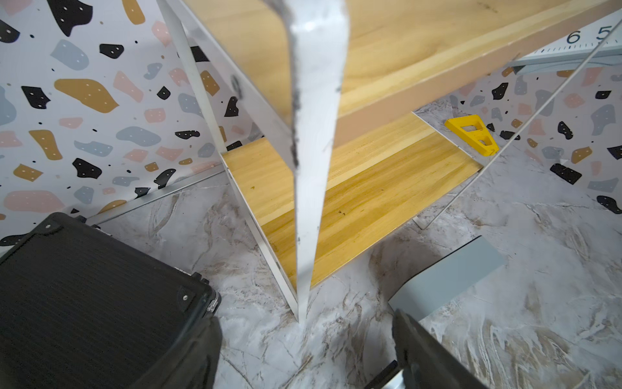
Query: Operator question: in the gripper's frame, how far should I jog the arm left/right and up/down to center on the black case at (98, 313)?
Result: Left: 26.2 cm and down: 15.1 cm.
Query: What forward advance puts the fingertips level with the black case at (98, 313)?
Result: Around 12.2 cm.
